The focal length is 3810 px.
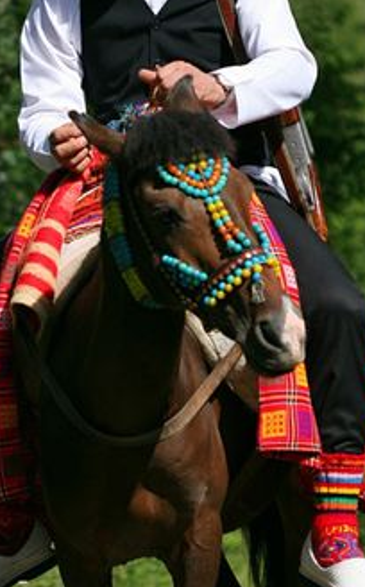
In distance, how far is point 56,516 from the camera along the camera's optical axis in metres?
11.0

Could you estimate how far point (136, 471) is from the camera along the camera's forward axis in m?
10.6

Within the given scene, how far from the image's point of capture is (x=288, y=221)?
1189 centimetres

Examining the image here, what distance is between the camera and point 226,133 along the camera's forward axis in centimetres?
969

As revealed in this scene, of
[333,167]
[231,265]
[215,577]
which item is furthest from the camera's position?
[333,167]

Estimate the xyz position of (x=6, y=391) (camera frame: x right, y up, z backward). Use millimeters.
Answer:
(-533, -295, -11536)

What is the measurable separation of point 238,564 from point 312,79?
344 inches

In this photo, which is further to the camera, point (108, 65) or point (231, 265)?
point (108, 65)

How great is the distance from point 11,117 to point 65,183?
1146 cm

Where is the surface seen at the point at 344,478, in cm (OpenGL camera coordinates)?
(50, -57, -1186)

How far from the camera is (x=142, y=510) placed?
10.7 meters

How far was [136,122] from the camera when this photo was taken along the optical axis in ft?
31.9

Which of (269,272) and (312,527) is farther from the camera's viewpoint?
(312,527)

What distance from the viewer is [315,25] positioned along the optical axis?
25569 millimetres

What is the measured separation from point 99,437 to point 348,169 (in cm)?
1500

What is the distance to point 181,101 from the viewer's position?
9927 mm

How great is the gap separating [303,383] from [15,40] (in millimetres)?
12197

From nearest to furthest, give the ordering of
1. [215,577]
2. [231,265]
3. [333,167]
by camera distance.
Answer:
[231,265], [215,577], [333,167]

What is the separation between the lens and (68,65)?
12.2m

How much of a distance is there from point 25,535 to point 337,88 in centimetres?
1364

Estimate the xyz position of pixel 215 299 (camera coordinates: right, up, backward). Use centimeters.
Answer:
(8, -2, -929)

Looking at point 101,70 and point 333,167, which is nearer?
point 101,70

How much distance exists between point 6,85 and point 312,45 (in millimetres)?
2821
